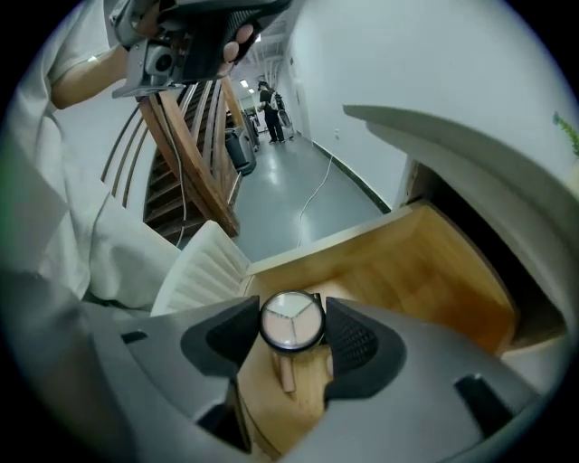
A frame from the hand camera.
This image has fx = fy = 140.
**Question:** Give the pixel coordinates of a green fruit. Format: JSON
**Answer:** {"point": null}

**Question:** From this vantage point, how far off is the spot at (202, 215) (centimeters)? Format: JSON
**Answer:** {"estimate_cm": 114.6}

